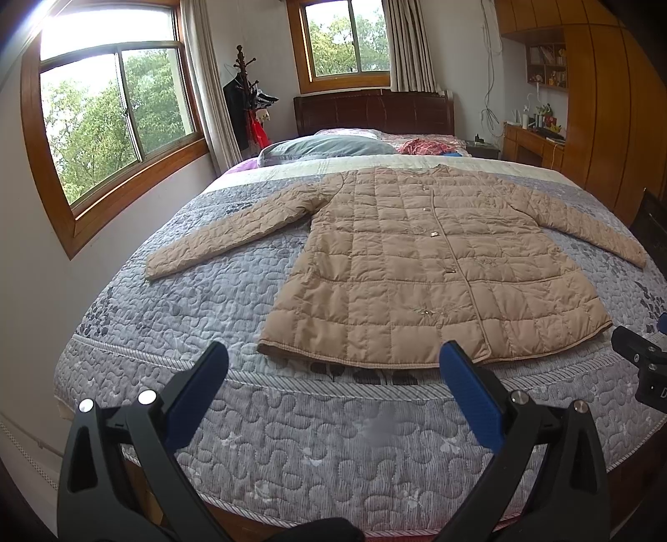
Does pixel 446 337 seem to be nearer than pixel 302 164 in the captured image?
Yes

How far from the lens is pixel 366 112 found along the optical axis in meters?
2.39

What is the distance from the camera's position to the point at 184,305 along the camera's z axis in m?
0.36

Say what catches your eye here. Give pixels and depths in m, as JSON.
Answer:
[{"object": "headboard", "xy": [375, 113], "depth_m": 2.376}, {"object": "coat", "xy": [425, 267], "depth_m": 0.332}, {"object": "bed", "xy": [316, 434], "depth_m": 0.205}]

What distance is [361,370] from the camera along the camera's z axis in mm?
253

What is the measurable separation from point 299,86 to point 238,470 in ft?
10.44

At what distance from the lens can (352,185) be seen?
574mm

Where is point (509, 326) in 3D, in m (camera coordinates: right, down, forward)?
(0.201, 0.059, 0.240)

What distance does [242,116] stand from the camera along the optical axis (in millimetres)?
1967

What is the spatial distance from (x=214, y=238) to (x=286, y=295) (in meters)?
0.28

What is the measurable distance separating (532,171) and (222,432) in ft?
3.54

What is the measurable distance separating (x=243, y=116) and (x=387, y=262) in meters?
2.40

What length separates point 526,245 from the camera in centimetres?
34.0

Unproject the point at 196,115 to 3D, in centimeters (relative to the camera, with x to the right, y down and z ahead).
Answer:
(-112.7, -130.7, 158.3)

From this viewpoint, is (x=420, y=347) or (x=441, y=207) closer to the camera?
(x=420, y=347)

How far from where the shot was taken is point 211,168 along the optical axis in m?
1.82

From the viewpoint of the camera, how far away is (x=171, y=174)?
139.3 cm

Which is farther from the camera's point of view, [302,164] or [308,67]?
[308,67]
